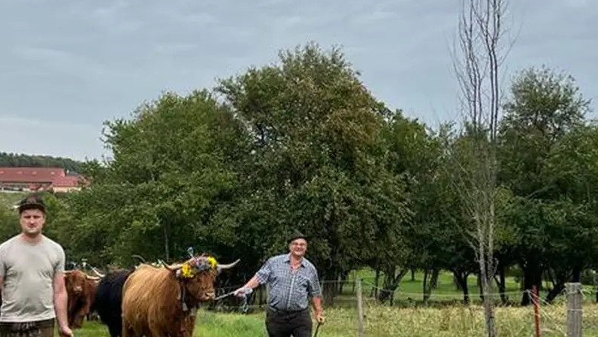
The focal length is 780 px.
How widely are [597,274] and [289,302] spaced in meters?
39.4

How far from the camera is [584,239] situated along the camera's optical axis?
113ft

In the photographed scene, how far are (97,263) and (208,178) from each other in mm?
14756

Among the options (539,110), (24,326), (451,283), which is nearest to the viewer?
(24,326)

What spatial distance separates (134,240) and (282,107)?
8.68m

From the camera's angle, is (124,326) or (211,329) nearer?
(124,326)

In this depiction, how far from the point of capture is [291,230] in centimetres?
3058

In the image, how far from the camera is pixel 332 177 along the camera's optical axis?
30832 mm

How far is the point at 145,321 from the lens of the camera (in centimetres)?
1043

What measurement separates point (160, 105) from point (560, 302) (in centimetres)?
2008

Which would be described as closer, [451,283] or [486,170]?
[486,170]

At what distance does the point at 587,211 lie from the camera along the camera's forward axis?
34.9 meters

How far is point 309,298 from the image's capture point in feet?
29.0

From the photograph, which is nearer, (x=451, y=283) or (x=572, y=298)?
(x=572, y=298)

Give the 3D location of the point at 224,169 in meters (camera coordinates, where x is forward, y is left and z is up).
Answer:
(33.55, 3.24, -0.06)

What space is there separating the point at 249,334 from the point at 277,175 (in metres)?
18.5

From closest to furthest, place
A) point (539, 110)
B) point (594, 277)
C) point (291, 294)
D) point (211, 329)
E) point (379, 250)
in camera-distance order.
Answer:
point (291, 294) → point (211, 329) → point (379, 250) → point (539, 110) → point (594, 277)

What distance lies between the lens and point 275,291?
8.64 metres

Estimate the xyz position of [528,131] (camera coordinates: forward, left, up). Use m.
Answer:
(37.67, -10.79, 1.72)

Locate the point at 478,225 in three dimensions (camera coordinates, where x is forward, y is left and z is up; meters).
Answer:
(16.18, -3.66, -1.17)

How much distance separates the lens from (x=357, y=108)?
107ft

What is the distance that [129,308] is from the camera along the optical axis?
10.9 m

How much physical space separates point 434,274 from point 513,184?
7746 mm
